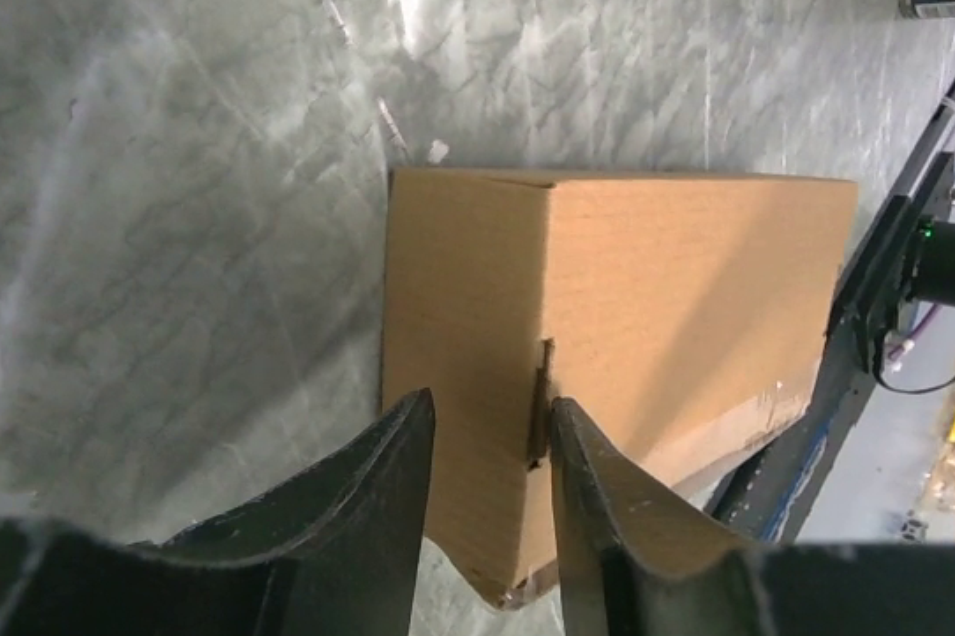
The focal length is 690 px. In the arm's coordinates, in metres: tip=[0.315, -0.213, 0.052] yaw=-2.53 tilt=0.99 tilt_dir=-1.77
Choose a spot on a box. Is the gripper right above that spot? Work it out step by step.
Box: at (658, 298)
Going straight down, the gripper lands at: (490, 410)
Error right in the picture: about 0.049 m
Error up in the picture: about 0.018 m
Picture right, in the arm's axes = (cos(yaw), sin(yaw)) = (cos(-2.53), sin(-2.53)) = (-0.819, -0.574)
Picture up, in the arm's axes = (-sin(yaw), cos(yaw)) = (0.574, -0.819)
Move = error right * picture right + error up * picture up = 0.049 * (-0.819, -0.574) + 0.018 * (0.574, -0.819) = (-0.030, -0.043) m
Target = tip + move = (0.315, -0.213) + (-0.030, -0.043) = (0.285, -0.256) m
Distance to move = sqrt((-0.030)^2 + (-0.043)^2) = 0.052 m
Lined up (within 0.02 m)? 0.052 >= 0.02, so no
